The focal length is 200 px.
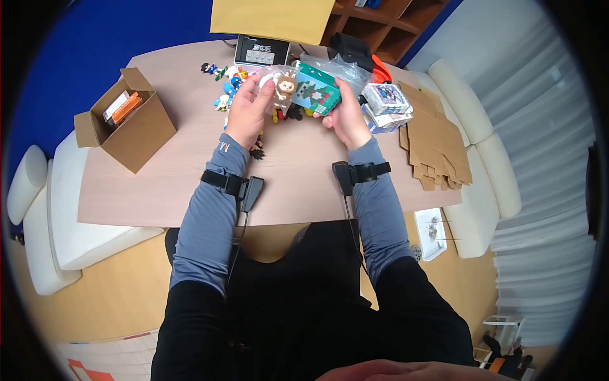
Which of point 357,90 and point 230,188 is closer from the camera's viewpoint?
point 230,188

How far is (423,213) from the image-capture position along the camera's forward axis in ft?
4.708

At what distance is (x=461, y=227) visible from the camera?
4.758 ft

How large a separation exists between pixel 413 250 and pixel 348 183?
4.402 ft

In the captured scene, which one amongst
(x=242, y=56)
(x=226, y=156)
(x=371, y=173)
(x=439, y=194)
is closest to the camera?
(x=226, y=156)

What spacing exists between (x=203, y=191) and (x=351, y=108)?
0.306 m

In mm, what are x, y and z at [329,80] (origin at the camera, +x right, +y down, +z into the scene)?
(51, -217, 338)

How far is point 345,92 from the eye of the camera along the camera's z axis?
33.1 cm

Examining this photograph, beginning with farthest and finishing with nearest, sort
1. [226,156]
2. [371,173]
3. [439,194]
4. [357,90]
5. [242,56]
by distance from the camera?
[439,194] → [357,90] → [242,56] → [371,173] → [226,156]

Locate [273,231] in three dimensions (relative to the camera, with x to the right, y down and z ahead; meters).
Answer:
(-0.189, 0.255, 1.192)

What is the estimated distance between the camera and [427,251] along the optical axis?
4.421 feet

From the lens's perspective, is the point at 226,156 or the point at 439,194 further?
the point at 439,194

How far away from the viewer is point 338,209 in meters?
0.442

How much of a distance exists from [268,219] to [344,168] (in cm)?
18.6

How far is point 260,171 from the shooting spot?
1.373 feet

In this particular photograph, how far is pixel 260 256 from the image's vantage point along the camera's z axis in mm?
1288

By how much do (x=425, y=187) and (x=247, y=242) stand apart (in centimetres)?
98.0

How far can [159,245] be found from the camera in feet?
2.990

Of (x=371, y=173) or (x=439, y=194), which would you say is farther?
(x=439, y=194)

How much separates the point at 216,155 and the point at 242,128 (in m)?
0.066

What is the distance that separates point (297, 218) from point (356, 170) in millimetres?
159

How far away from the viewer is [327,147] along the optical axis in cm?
47.8

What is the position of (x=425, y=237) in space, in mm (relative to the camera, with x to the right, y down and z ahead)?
(1037, 403, 1385)
